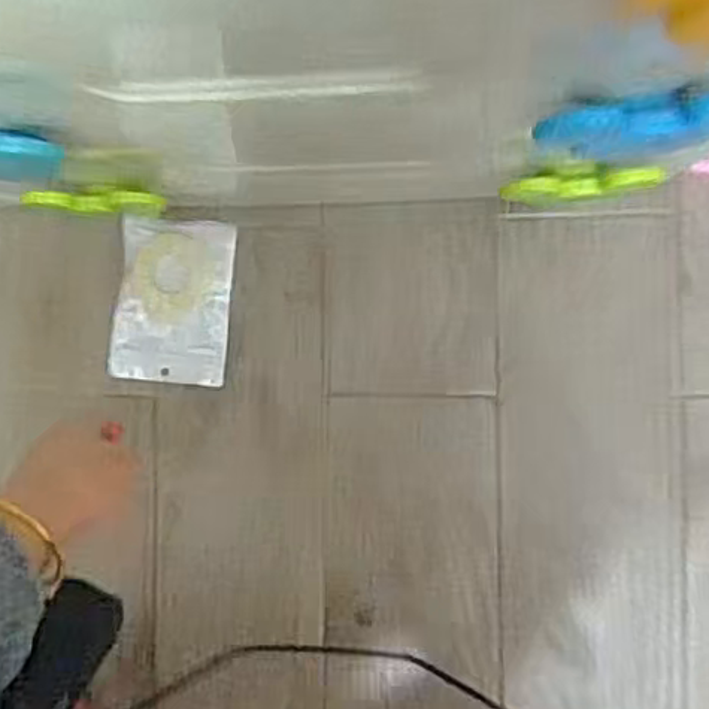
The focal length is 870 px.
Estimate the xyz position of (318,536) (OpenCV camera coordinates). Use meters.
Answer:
(-0.031, 0.156, 0.759)

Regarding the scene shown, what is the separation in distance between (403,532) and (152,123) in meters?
0.411

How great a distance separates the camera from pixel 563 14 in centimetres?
65.9

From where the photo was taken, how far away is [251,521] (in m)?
0.767

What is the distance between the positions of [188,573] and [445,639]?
228 millimetres

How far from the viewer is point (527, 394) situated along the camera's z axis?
2.476 ft

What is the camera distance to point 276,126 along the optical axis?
0.731 meters

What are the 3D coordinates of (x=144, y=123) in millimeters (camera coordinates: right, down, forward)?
(-180, -198, 725)

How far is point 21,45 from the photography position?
0.415 meters

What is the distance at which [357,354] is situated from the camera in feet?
2.513

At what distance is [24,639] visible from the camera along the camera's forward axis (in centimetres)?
35.2

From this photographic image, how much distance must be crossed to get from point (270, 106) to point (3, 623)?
502mm

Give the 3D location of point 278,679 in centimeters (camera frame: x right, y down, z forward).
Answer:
(-6.9, 29.0, 79.2)

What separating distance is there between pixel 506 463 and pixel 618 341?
13.9cm

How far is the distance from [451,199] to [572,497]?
272mm

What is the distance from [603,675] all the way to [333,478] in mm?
277

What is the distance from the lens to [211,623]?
771 mm

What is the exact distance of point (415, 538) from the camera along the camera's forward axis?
2.495 ft
